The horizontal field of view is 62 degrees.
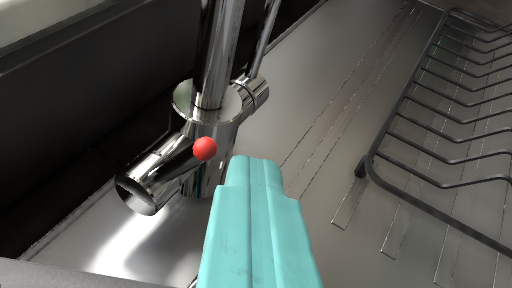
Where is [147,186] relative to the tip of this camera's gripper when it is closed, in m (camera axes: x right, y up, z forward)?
(-0.057, -0.006, 0.048)

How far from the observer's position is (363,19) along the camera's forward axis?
55.3 centimetres

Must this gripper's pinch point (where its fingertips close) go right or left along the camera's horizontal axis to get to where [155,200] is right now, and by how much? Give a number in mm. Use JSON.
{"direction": "left", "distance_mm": 53}

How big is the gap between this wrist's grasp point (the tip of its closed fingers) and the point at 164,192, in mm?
76

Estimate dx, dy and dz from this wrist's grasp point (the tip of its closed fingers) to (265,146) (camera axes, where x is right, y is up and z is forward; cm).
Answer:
(1.0, 1.5, 17.2)

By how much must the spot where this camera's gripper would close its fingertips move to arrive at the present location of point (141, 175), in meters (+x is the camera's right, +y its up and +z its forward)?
(-0.061, 0.000, 0.050)

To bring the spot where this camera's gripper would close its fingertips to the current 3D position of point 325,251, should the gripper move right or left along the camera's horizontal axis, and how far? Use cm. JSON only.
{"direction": "right", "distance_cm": 5.1}

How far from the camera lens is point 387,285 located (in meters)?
0.29

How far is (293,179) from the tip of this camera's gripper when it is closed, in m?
0.16

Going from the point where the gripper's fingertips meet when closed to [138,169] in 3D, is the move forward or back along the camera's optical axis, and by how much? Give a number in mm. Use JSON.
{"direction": "forward", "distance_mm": 53}

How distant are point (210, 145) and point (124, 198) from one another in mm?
98

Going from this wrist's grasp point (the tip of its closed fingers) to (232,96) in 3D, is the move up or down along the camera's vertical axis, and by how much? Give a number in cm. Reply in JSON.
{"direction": "up", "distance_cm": 4.8}

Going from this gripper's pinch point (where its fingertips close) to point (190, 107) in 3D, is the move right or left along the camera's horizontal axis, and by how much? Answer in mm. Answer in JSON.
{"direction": "left", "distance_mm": 37}

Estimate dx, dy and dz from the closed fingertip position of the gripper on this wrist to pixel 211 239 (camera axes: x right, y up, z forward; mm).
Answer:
(-9, -8, -74)

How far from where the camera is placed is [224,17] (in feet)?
0.71

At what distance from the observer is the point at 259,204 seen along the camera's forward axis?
13.8cm

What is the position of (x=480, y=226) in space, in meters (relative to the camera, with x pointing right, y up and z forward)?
(0.180, -0.066, 0.343)

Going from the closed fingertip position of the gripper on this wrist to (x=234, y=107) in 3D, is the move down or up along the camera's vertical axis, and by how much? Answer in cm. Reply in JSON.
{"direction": "up", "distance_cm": 4.0}
